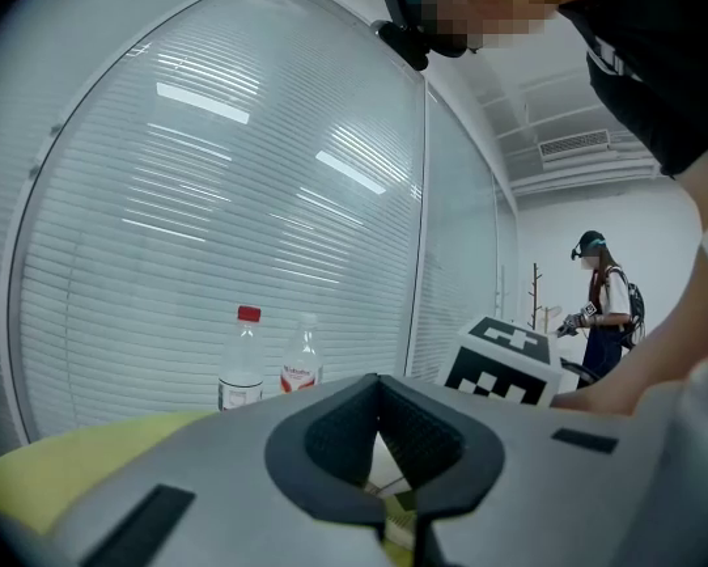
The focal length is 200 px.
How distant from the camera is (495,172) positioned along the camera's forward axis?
5.161 ft

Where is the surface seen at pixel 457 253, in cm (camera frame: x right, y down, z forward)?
(54.0, -15.8, 94.2)

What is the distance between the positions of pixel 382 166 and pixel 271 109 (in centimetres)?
40.8

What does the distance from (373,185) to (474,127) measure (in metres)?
1.645

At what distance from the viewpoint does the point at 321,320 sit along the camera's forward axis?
1.693 ft

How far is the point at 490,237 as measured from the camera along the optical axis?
1314 mm

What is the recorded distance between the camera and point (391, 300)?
66.6cm

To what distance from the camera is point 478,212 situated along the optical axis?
3.842 ft

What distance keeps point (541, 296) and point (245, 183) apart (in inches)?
121.25

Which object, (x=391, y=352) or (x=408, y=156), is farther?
(x=408, y=156)

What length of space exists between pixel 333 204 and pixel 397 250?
28.0cm

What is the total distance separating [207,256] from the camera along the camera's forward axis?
0.367 m

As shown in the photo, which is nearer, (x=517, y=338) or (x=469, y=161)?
(x=517, y=338)

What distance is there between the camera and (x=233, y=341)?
25.2 cm

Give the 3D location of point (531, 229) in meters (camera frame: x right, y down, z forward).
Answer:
(2.521, -0.764, 2.108)

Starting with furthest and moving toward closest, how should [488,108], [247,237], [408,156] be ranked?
[488,108] → [408,156] → [247,237]

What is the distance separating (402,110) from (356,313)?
3.085ft

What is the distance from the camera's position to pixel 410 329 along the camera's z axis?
70.6 cm

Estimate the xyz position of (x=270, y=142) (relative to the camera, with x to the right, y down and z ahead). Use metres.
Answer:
(-0.223, -0.358, 0.426)

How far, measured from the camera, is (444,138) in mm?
939

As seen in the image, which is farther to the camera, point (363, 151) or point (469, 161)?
point (469, 161)

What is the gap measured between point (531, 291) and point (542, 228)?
94.4 cm

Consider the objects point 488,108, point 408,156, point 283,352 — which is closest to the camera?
point 283,352
